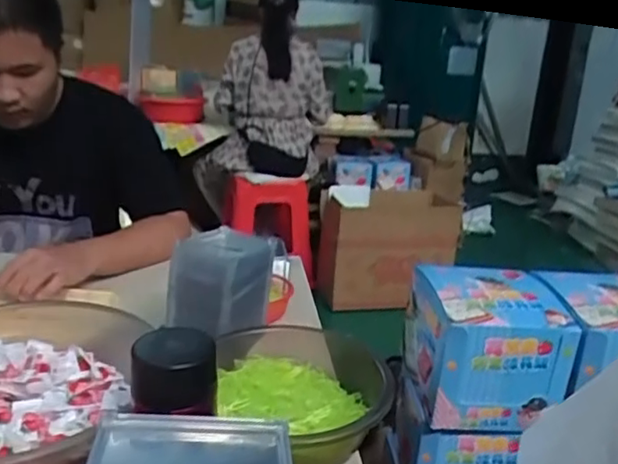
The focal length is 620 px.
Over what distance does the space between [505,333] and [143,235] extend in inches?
29.80

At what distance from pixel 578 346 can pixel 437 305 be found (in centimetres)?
15.9

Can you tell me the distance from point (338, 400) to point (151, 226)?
662mm

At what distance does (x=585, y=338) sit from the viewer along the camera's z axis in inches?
26.89

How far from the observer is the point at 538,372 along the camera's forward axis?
2.262 ft

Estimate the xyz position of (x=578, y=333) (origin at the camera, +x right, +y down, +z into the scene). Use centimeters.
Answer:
(29.7, 11.1, 68.2)

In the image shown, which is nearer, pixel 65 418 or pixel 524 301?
pixel 65 418

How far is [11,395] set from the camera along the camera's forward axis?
0.646 m

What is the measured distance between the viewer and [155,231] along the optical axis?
47.66 inches

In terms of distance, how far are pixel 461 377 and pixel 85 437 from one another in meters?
0.391

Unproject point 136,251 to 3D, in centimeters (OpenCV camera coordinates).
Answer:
(-32.6, 3.6, 116.6)

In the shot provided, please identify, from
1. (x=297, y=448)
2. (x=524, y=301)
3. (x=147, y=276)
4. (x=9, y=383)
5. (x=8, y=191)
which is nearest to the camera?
(x=297, y=448)

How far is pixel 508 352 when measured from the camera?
2.226ft

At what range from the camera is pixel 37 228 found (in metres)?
1.355

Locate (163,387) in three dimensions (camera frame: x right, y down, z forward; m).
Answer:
(-0.115, 0.123, 0.489)

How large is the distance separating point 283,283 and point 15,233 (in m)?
0.675

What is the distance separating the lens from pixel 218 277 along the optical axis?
74.4 cm

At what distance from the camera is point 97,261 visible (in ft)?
3.505

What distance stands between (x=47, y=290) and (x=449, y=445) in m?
0.632

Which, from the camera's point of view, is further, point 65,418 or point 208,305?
point 208,305

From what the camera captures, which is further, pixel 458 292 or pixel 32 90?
pixel 32 90

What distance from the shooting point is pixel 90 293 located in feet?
3.194

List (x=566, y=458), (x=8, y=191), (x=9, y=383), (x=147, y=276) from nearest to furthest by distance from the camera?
(x=566, y=458) < (x=9, y=383) < (x=147, y=276) < (x=8, y=191)
